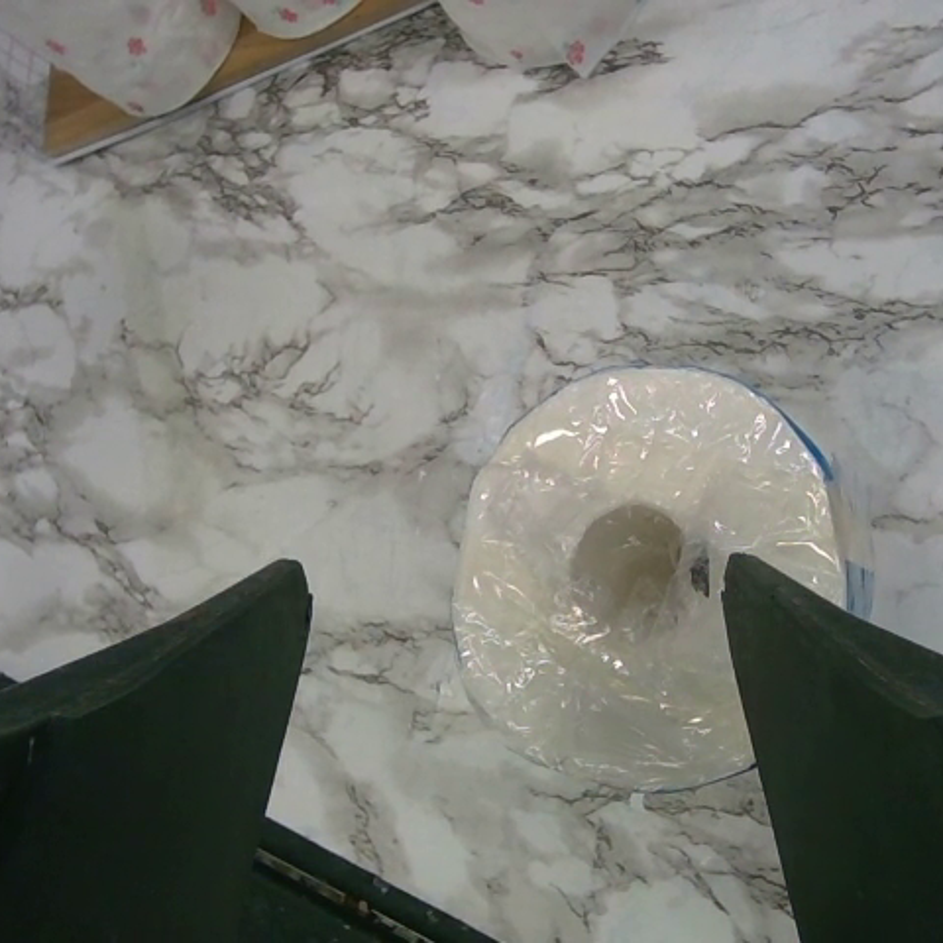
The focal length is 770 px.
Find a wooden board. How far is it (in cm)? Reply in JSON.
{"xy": [81, 118], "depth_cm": 48.4}
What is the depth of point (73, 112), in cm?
48.8
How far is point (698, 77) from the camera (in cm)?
32.9
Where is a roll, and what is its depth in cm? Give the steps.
Location: (613, 501)
Endpoints: (530, 758), (750, 392)
Apparent size = sqrt((750 - 530)**2 + (758 - 392)**2) = 427 px
Real size ~ 11.0 cm
Depth = focal length * real size / apparent size = 770 * 11.0 / 427 = 19.8 cm
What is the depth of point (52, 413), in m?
0.47
